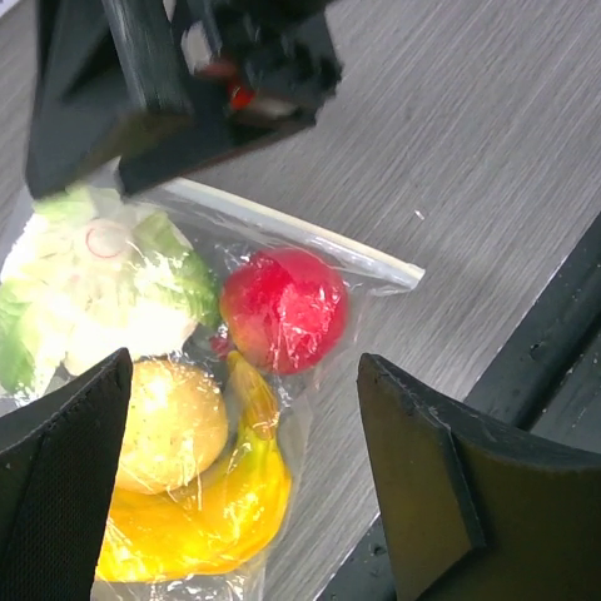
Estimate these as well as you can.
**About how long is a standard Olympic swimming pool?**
A standard Olympic swimming pool is 50 metres long.

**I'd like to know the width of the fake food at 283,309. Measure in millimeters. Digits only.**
67

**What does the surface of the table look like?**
It is grey with fine, streaky lines like wood grain.

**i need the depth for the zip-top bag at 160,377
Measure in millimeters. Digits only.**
248

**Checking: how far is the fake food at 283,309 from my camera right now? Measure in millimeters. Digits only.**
261

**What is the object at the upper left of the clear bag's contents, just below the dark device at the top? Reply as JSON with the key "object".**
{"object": "head of lettuce or cabbage"}

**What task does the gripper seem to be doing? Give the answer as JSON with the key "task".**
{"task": "reaching for a bag of produce on a table, likely to pick it up"}

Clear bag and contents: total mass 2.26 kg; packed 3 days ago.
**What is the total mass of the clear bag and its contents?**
2.26 kg

